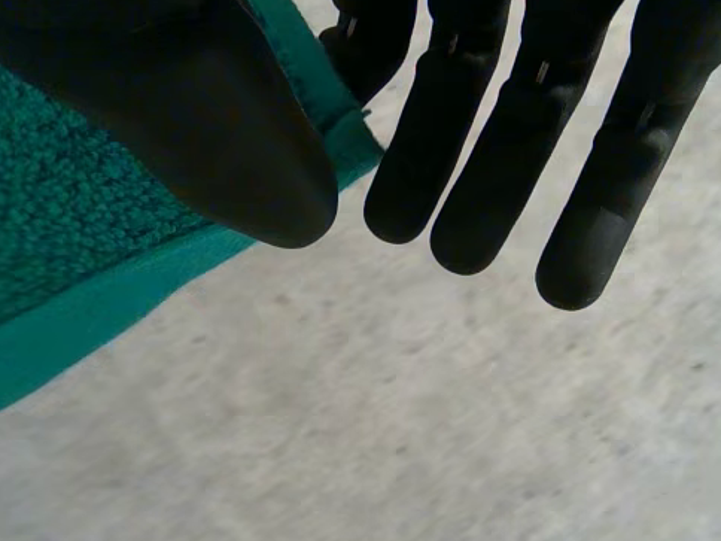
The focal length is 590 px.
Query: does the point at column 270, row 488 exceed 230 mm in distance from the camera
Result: Yes.
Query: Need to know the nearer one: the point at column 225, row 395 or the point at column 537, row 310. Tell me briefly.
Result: Should be the point at column 225, row 395.
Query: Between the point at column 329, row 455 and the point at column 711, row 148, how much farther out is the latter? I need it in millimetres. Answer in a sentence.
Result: My estimate is 158 mm.
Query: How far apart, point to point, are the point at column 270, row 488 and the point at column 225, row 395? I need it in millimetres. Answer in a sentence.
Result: They're about 91 mm apart.
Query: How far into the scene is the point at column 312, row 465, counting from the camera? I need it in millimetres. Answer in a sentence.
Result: I'd estimate 526 mm.
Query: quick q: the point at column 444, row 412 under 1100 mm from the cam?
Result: Yes.
